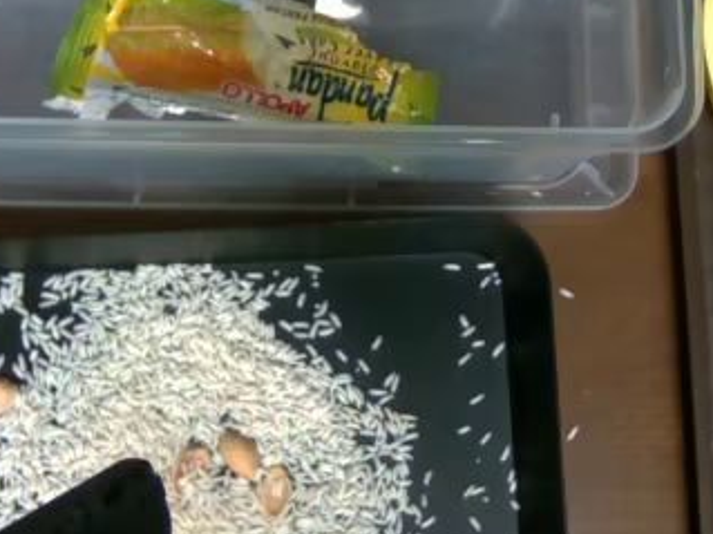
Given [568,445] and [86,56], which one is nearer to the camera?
[86,56]

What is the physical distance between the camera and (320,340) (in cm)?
29.8

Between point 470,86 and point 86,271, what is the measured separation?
17.2 centimetres

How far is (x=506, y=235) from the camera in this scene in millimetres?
292

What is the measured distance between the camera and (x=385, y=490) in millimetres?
292

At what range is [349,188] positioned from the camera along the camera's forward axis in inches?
11.79

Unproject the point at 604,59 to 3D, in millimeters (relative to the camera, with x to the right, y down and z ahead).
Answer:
(108, -91, 301)

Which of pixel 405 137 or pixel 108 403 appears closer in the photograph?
pixel 405 137

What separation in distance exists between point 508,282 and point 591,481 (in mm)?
90

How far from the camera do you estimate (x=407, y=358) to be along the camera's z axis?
0.974 feet

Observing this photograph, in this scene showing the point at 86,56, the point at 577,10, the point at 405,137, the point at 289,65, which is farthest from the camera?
the point at 577,10

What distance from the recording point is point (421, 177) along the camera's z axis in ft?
0.96

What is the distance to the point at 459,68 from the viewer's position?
0.31 metres

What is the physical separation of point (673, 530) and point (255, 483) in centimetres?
17.2

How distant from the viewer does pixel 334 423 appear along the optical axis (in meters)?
0.29

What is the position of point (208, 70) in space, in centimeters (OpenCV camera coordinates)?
(-5.3, -7.2, 27.5)

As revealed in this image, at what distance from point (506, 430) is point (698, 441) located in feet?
0.27

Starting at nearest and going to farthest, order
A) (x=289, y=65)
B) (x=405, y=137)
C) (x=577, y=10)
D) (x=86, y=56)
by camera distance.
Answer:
(x=405, y=137), (x=86, y=56), (x=289, y=65), (x=577, y=10)

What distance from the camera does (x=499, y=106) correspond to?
30.5cm

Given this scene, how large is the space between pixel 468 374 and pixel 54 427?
0.16m

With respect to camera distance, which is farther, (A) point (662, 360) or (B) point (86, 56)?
(A) point (662, 360)

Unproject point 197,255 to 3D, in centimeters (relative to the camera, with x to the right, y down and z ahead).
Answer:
(-6.1, -0.5, 30.0)

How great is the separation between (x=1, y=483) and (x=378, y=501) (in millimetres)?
140
